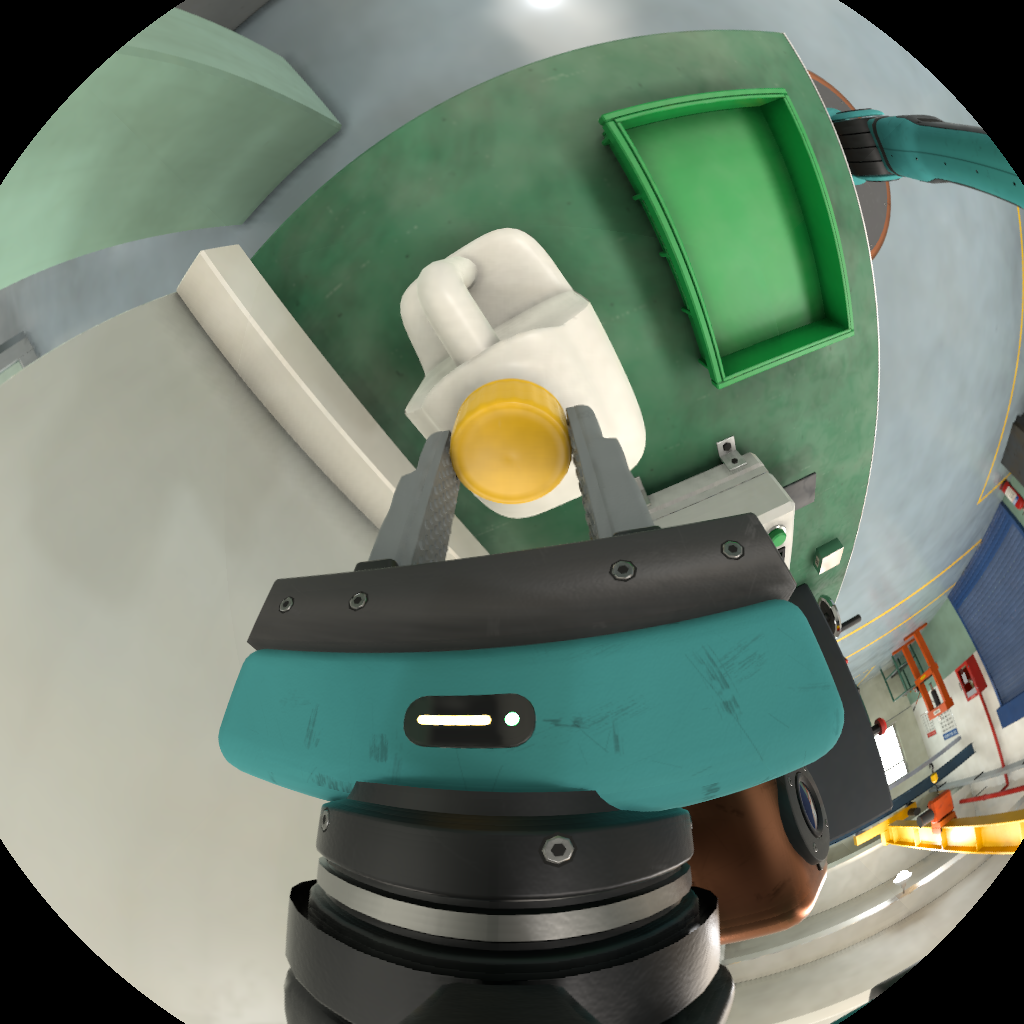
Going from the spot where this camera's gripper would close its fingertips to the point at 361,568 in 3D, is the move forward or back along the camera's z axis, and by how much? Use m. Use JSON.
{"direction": "back", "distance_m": 0.062}

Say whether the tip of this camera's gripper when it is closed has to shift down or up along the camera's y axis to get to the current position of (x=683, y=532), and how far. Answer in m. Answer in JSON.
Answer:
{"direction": "down", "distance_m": 0.034}

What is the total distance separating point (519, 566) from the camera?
0.215 ft

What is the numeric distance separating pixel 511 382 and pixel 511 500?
0.047 m

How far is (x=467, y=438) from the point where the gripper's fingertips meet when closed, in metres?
0.025

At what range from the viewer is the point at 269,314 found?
25.0cm

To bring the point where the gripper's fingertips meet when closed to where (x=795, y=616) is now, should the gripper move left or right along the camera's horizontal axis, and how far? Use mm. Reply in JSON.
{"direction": "right", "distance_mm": 44}

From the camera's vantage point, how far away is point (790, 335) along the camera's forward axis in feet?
1.022

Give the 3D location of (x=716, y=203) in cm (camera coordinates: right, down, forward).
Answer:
(20.9, -31.5, 23.7)

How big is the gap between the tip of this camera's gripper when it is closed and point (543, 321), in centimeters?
6.5

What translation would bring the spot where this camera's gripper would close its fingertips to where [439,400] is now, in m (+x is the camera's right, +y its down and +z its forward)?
(-0.033, -0.021, 0.012)

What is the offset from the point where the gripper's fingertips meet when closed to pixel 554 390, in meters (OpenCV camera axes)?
(0.018, -0.022, 0.002)

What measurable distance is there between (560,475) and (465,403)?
4.7cm

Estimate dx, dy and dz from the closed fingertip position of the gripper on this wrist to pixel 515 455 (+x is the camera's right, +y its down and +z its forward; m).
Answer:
(0.001, 0.009, -0.014)

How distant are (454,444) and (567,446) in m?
0.042

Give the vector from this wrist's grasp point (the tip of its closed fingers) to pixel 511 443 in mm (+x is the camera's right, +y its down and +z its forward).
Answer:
(0, 6, -18)

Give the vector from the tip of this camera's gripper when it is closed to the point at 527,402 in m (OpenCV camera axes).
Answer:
(0.005, -0.007, -0.027)

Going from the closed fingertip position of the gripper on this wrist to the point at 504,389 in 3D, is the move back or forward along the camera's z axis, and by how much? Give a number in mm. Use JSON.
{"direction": "back", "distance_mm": 20}

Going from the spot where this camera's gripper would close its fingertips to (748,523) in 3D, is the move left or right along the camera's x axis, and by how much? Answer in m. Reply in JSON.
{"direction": "right", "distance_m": 0.045}

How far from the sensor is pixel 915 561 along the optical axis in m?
1.939
